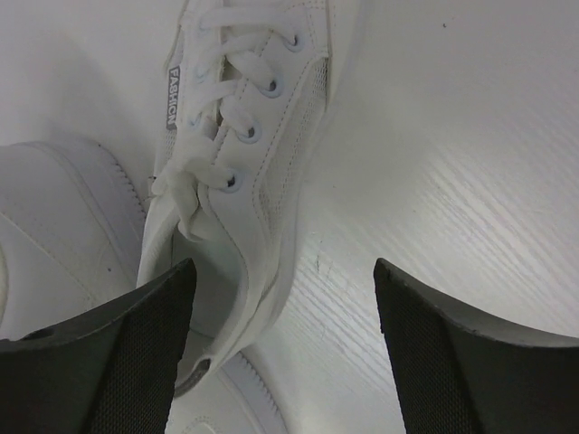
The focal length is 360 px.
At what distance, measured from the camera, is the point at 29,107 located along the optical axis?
0.23 meters

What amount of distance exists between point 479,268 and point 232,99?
0.15 metres

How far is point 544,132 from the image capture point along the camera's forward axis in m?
0.17

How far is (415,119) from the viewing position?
17.9cm

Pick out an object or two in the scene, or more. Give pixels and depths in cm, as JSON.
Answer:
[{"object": "white sneaker", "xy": [240, 154], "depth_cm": 12.8}]

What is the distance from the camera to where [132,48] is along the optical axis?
208mm

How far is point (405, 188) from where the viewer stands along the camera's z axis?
187 millimetres

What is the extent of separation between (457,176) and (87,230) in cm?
19.1

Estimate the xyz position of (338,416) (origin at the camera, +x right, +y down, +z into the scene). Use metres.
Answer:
(0.033, 0.129, 0.227)

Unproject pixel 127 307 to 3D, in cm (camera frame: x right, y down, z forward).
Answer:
(-4.2, 2.4, 9.2)

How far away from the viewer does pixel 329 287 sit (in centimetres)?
20.9

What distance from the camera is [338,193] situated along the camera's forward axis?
0.20 metres

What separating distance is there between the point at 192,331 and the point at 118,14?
186mm

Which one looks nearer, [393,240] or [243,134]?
[243,134]

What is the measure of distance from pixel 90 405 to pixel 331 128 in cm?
16.0

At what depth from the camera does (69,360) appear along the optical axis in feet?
0.20

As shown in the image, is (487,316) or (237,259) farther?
(237,259)

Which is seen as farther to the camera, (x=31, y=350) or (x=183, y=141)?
(x=183, y=141)
